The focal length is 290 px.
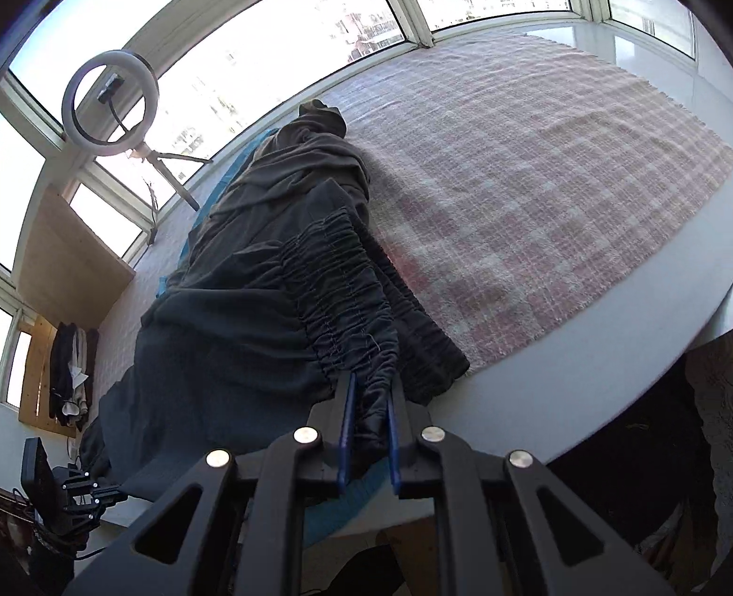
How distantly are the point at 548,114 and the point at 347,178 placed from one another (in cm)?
27.8

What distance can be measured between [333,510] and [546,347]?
7.54 inches

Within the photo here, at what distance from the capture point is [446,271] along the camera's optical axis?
0.743 ft

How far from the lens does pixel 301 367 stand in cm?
14.1

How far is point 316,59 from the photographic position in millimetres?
514

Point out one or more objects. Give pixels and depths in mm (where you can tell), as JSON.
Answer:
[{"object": "pink checked cloth", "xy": [533, 188], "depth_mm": 224}, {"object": "dark garment", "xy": [237, 329]}, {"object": "white table", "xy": [580, 390], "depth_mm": 146}, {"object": "ring light", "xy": [110, 103]}]

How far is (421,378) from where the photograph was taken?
17.0cm

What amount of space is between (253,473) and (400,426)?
4.5 centimetres

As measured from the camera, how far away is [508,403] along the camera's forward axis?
0.546 feet

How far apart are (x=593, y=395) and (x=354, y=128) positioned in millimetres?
456

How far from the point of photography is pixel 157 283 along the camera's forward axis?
0.488m

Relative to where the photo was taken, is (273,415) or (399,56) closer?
(273,415)

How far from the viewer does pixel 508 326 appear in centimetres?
18.9

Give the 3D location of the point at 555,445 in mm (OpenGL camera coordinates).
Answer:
(123, -95, -139)

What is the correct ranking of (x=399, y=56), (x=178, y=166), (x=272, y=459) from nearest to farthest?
(x=272, y=459), (x=399, y=56), (x=178, y=166)

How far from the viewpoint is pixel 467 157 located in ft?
0.905

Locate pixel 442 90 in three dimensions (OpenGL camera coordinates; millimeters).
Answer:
(120, 336, -366)

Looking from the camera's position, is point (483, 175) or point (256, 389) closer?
point (256, 389)
